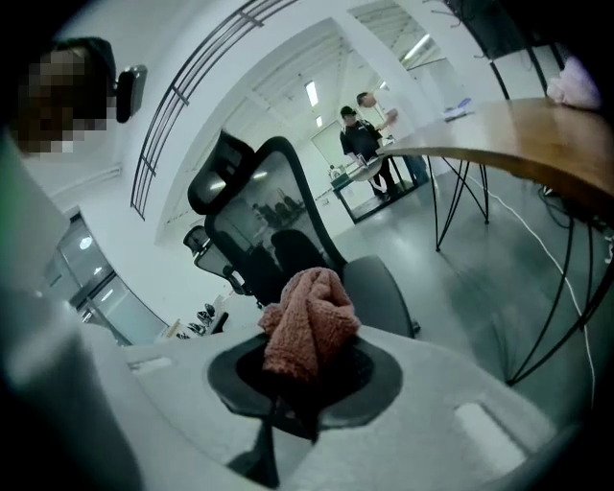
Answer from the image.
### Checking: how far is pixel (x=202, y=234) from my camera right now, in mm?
1105

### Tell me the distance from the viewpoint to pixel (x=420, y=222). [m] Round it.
1.10

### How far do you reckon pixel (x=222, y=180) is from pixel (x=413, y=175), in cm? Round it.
197

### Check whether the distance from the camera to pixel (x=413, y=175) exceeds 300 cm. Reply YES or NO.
NO.

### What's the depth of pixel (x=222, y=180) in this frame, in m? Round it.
0.45

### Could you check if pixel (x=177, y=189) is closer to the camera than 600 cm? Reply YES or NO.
YES.

